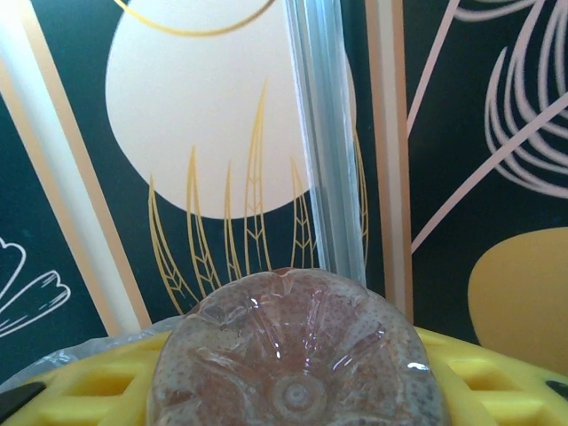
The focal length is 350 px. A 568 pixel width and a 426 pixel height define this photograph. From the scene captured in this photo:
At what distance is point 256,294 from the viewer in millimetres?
78

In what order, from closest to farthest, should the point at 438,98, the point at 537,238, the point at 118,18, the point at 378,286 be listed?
1. the point at 537,238
2. the point at 438,98
3. the point at 118,18
4. the point at 378,286

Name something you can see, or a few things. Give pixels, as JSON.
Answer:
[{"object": "clear brownish bottle", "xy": [293, 351]}]

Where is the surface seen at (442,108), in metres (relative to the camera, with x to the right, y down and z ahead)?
(0.121, -0.083, 0.266)

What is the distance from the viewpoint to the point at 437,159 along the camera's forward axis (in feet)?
0.931

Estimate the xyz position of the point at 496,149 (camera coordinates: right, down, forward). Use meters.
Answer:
(0.145, -0.046, 0.237)

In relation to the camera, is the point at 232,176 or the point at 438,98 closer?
the point at 438,98

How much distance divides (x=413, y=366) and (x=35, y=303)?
1.187ft

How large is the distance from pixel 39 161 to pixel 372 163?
0.303m

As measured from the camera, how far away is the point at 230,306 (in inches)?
2.99

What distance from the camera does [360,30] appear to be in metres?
0.314

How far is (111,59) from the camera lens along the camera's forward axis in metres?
0.293

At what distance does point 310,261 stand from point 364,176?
13.1cm

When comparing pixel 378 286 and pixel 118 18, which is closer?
pixel 118 18

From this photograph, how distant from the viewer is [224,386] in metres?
0.065

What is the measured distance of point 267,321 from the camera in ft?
0.239

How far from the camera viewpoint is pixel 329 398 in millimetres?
66

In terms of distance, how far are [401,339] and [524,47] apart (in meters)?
0.215
